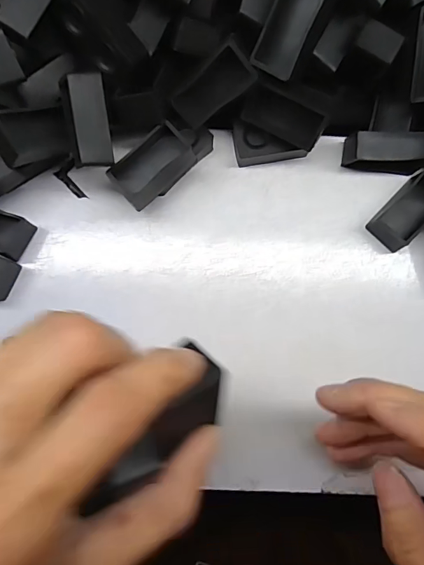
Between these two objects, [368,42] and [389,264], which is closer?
[368,42]

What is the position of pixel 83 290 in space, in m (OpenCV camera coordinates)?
(-0.071, 0.004, 0.232)

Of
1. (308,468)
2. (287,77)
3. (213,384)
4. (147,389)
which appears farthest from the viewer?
(308,468)

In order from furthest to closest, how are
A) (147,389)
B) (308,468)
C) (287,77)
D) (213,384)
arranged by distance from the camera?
(308,468), (287,77), (213,384), (147,389)

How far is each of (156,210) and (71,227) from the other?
0.05 metres

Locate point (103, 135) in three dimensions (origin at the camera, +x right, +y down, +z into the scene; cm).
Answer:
(-5.1, -7.0, 19.6)

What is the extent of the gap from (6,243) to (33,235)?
0.01 m

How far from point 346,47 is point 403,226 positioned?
10.1cm

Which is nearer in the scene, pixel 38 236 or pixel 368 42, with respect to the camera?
pixel 368 42

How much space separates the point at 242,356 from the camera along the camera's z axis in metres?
0.23

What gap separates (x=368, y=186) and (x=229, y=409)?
149 millimetres

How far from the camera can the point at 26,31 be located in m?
0.18

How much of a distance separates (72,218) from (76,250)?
0.061ft

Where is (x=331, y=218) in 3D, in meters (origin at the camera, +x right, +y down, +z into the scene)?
(0.069, -0.037, 0.236)

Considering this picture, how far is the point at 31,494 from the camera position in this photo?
0.320 ft

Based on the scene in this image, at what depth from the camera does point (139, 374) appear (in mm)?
120

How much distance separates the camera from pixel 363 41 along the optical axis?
0.19m

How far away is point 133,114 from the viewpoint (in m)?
0.21

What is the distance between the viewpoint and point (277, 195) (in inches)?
9.34

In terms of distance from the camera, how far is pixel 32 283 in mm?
233

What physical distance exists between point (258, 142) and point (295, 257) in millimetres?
67

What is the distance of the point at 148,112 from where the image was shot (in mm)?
204

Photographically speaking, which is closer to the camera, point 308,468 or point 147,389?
point 147,389
